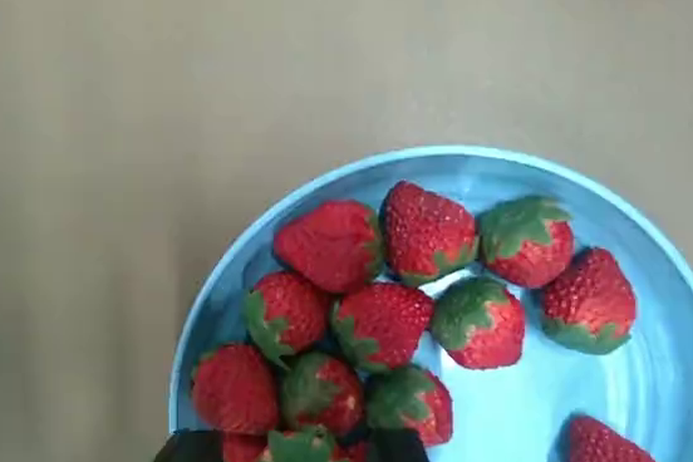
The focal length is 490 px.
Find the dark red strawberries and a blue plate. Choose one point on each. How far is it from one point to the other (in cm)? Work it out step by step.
Dark red strawberries: at (393, 320), depth ≈ 16.4 cm
Blue plate: at (663, 355), depth ≈ 17.7 cm
Difference in the image plane ≈ 10.2 cm
Depth difference = 17.7 - 16.4 = 1.3 cm
Total distance = sqrt(difference in the image plane^2 + depth difference^2) = sqrt(10.2^2 + 1.3^2) = 10.3 cm
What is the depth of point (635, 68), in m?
0.176
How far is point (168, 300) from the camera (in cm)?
19.5
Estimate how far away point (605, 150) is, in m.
0.180
